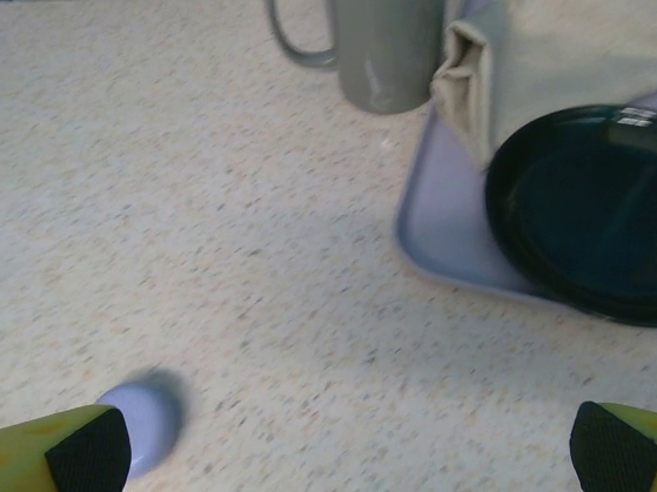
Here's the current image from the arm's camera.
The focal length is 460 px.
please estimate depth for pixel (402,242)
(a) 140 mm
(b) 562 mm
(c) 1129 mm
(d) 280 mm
d
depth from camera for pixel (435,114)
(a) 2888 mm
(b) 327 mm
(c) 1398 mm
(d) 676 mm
b
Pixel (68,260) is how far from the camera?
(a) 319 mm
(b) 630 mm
a
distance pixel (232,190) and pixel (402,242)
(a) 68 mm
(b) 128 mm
b
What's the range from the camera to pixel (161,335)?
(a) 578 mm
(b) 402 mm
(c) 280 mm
c
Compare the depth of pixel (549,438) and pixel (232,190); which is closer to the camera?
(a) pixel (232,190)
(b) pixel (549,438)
b
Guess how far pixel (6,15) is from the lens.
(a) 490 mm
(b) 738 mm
a
